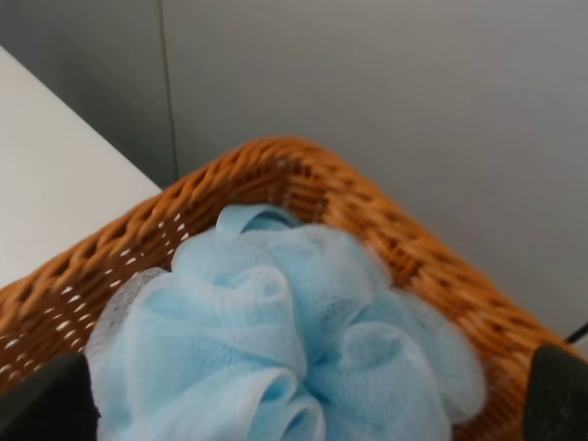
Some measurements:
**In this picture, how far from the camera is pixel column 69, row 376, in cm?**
I'd say 11.5 cm.

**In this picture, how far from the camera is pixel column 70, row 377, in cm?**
I'd say 11.5 cm.

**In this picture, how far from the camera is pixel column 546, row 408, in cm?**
I'd say 12.0 cm.

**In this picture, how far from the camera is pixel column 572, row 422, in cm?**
I'd say 11.2 cm.

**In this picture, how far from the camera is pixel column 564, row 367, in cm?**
I'd say 11.5 cm.

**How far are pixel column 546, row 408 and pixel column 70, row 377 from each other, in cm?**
roughly 10.0 cm

